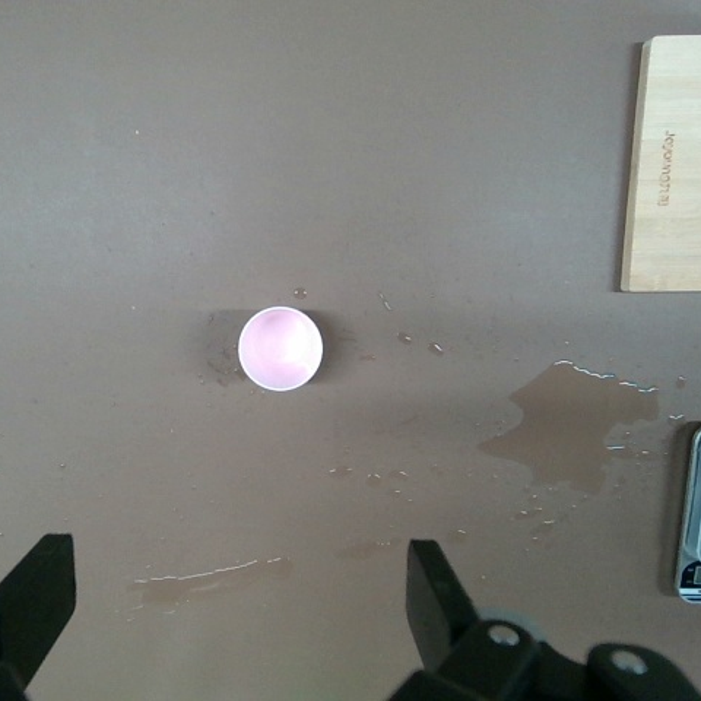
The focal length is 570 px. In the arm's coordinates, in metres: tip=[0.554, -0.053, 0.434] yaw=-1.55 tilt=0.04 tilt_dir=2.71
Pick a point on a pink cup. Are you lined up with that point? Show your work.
Pink cup: pixel (281, 342)
Where the gripper would land: (274, 370)
Offset right in the image ≈ 0.007 m
Offset up in the image ≈ 0.026 m
Image right, in the arm's axes = (cos(yaw), sin(yaw)) = (cos(-1.55), sin(-1.55)) = (0.021, -1.000)
Image up, in the arm's axes = (-sin(yaw), cos(yaw)) = (1.000, 0.021)
Move = offset right · image right + offset up · image up = 0.007 · (0.021, -1.000) + 0.026 · (1.000, 0.021) = (0.026, -0.006) m
Target = tip + move = (0.554, -0.053) + (0.026, -0.006) = (0.580, -0.059) m
Distance to move = √(0.026² + (-0.006)²) = 0.027 m
Lined up (within 0.02 m)? 0.027 ≥ 0.02, so no
